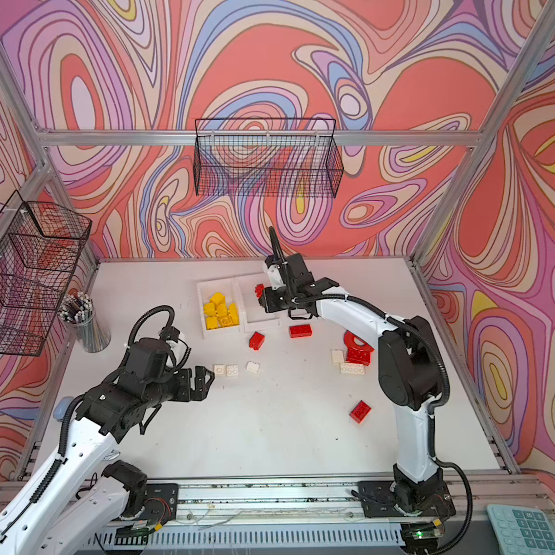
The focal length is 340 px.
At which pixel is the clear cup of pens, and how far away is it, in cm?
(77, 310), 88.5 cm
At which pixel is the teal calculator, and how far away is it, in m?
(529, 531), 0.697 m
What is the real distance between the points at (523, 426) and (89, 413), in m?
0.972
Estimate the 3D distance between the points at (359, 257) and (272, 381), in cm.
63.8
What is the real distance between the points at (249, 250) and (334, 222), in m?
0.320
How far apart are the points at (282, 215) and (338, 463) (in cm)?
76.2
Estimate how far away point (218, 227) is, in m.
1.194
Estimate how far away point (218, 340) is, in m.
1.017
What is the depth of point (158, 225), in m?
1.180
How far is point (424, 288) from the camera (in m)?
1.223
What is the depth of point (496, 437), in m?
0.887
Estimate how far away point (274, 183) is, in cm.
107.1
